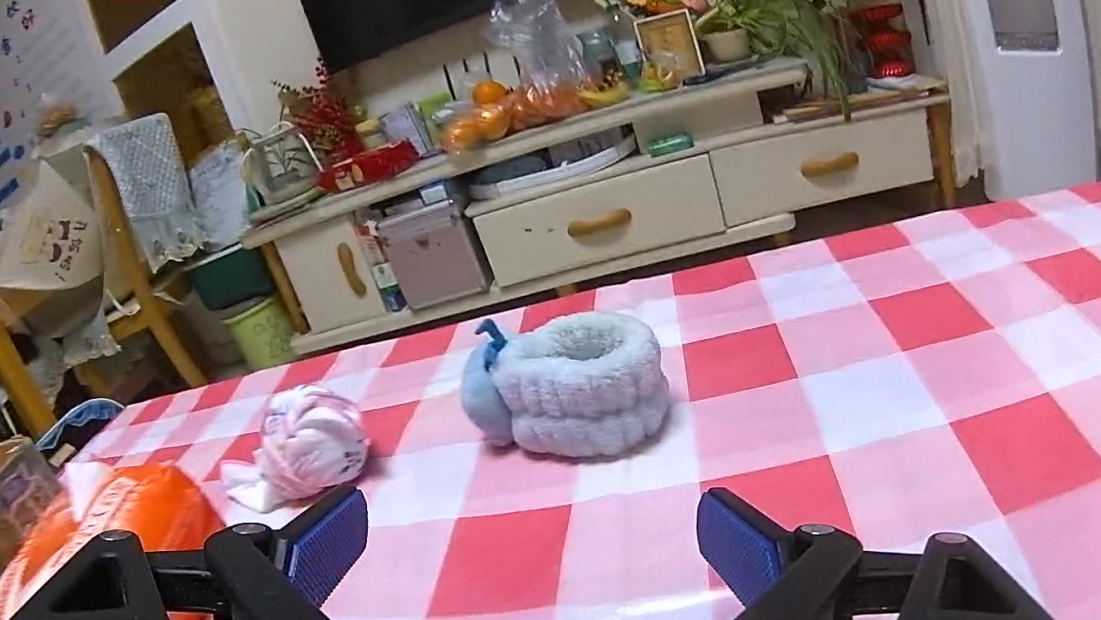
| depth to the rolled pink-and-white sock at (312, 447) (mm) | 294 |
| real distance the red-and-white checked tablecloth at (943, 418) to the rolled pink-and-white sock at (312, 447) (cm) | 29.0 |
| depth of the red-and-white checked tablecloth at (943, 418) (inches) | 8.2 |
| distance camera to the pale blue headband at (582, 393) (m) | 0.248 |
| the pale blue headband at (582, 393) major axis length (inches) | 3.7 |
